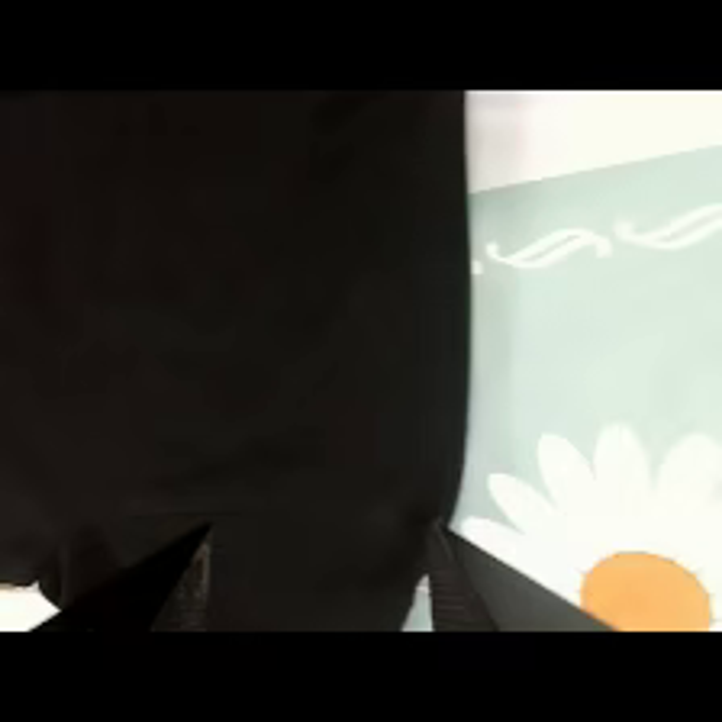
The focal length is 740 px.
Operator: Work out how far the spot at pixel (98, 443) is from the camera's viewpoint. Give it in centimetres.
Robot: 31.2 cm
Operator: How far is the spot at pixel (427, 388) from me, looking through this camera in centimetres?
Robot: 24.2 cm
Operator: the depth at the spot at pixel (217, 191) in centimetres?
Robot: 24.6 cm
Operator: What distance separates the spot at pixel (175, 439) from the camera in centimetres?
Robot: 29.2 cm
Operator: How far is the spot at pixel (69, 130) from where the picture was taken in centimetres?
Robot: 26.2 cm
Operator: What distance separates the spot at pixel (162, 504) from the camera in centimetres?
Robot: 31.0 cm
Operator: Next, the distance between the spot at pixel (69, 130) and the spot at pixel (175, 439). Give it in centimetres.
Robot: 12.0 cm
Operator: What's the distance from my viewpoint to the spot at pixel (262, 449) in centimetres?
Robot: 27.6 cm
